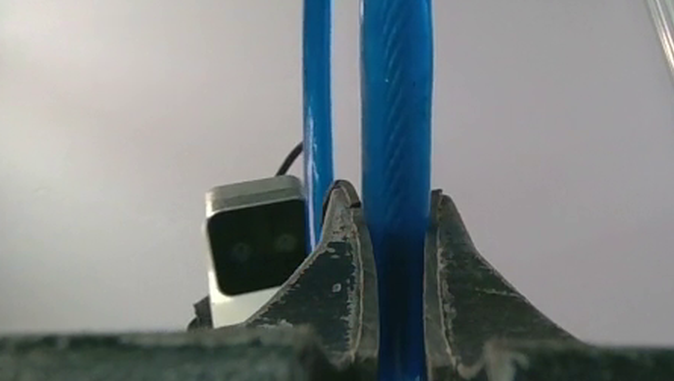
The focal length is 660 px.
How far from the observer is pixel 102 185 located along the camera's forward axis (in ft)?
2.603

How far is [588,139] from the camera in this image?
2.854ft

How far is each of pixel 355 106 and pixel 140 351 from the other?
82.2 centimetres

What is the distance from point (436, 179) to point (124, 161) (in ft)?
1.248

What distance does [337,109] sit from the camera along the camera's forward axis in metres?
0.847

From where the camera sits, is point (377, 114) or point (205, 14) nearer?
point (377, 114)

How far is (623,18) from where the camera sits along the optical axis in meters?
0.896

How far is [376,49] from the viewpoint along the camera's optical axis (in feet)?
0.347

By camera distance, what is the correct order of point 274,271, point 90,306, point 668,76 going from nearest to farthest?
1. point 274,271
2. point 90,306
3. point 668,76

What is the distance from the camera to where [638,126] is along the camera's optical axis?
2.882 feet

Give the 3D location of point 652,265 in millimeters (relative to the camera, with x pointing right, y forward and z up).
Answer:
(428, 856, -103)

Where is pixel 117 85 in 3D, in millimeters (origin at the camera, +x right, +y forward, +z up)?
(-260, 807, 127)

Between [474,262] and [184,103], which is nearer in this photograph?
[474,262]

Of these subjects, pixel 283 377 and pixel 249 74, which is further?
pixel 249 74

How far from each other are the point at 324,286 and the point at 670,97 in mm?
942

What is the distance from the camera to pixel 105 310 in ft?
2.557

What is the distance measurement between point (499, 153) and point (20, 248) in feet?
1.911

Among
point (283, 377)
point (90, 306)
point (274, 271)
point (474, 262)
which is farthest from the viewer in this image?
point (90, 306)

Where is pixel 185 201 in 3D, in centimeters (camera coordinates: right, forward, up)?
(-17.6, 80.0, -1.2)

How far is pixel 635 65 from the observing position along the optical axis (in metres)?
0.889

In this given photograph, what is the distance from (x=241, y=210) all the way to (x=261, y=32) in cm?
60.3

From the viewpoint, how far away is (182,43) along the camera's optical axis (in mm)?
820

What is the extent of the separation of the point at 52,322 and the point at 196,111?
0.282 metres
